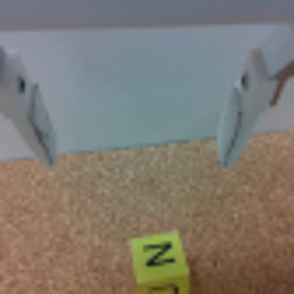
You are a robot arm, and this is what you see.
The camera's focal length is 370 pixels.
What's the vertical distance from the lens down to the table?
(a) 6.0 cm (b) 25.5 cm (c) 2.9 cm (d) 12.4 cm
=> (b) 25.5 cm
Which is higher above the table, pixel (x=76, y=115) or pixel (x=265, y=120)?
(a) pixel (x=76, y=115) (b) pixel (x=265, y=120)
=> (a) pixel (x=76, y=115)
